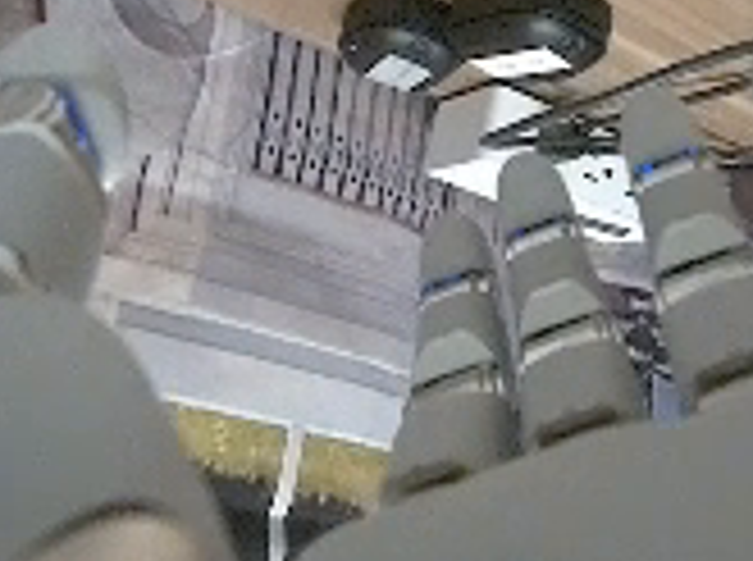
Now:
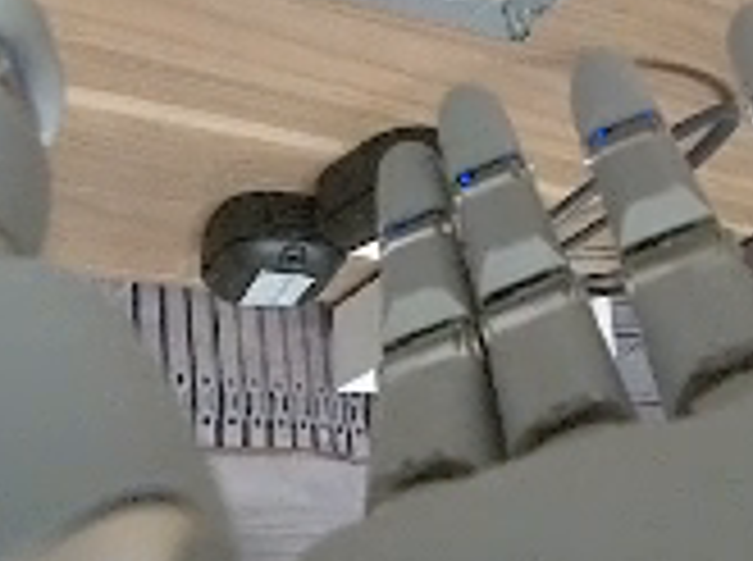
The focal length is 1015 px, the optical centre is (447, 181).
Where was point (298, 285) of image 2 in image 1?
[416, 74]
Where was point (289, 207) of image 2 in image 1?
[426, 8]
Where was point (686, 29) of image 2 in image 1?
out of view
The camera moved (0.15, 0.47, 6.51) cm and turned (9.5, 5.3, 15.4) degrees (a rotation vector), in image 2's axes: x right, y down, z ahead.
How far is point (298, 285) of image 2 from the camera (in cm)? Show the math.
Same point in image 1: (416, 74)
Lens distortion: small, but non-square pixels can throw off triangulation
Estimated depth ≈ 44.7 cm
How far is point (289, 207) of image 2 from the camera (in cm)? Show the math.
Same point in image 1: (426, 8)
Lens distortion: small, but non-square pixels can throw off triangulation
Estimated depth ≈ 42.7 cm
